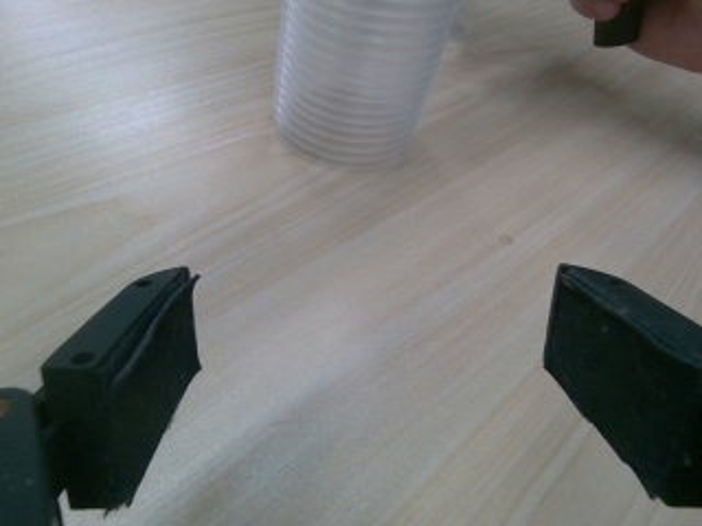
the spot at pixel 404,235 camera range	8.0 inches.
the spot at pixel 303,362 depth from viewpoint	6.2 inches.
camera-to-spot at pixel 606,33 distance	11.1 inches.
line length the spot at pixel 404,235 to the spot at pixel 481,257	1.3 inches.
